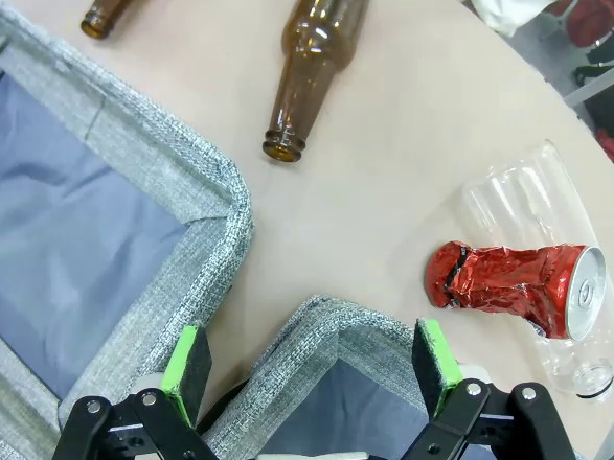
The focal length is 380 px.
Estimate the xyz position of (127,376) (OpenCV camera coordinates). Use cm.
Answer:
(-10.8, 8.9, 19.9)

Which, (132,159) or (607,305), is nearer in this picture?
(132,159)

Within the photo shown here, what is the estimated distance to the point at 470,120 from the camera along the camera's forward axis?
0.30 meters

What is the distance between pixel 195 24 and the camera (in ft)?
0.88

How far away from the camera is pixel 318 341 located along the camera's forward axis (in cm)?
16.1

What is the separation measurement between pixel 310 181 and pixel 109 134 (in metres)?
0.14

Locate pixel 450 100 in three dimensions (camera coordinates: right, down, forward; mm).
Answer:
(122, -110, 295)

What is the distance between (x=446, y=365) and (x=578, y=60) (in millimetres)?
1705

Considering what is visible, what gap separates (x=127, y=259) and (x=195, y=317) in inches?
4.10

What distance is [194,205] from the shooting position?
0.23 metres

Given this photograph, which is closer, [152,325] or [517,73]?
[152,325]

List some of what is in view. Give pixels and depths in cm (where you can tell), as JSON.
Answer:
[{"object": "red can", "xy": [515, 290], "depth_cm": 19.4}, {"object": "table", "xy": [384, 132], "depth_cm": 28.1}, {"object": "clear bottle", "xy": [520, 197]}]

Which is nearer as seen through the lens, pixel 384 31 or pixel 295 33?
pixel 295 33

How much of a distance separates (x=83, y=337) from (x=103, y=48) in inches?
8.86

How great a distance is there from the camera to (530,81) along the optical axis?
1.037 feet

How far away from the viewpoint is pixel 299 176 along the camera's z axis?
26.6cm

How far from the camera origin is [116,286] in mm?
231

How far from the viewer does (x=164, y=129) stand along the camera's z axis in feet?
0.54
